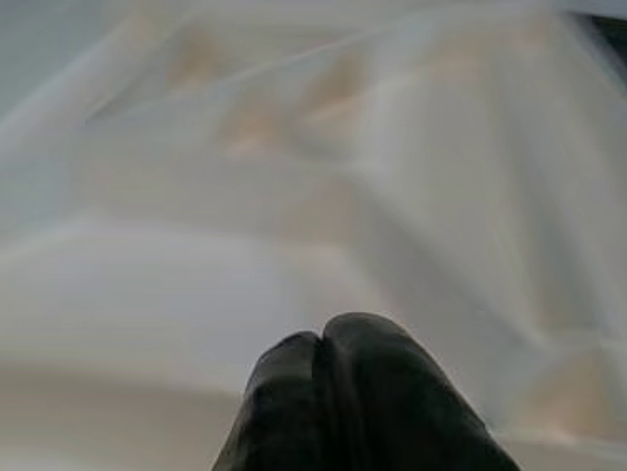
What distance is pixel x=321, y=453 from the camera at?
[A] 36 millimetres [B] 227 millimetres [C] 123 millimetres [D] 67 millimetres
[D] 67 millimetres
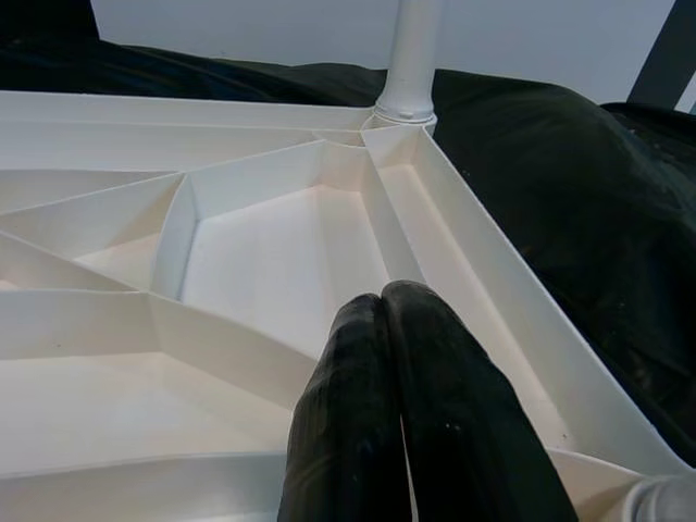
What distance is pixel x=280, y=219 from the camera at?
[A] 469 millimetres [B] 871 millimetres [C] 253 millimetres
[C] 253 millimetres
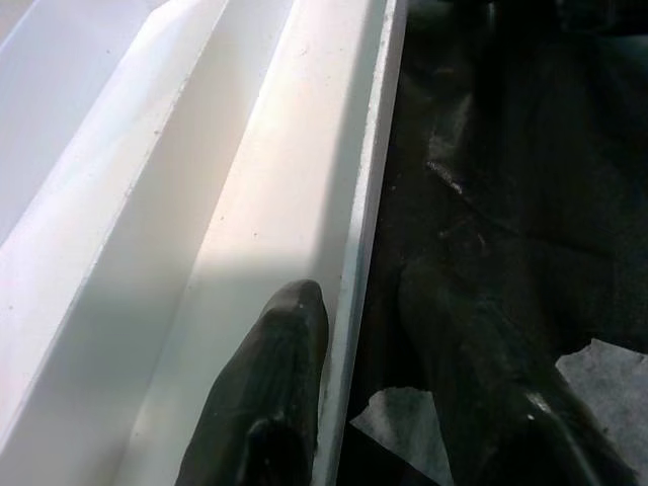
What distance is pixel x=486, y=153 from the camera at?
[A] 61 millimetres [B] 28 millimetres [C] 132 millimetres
[C] 132 millimetres
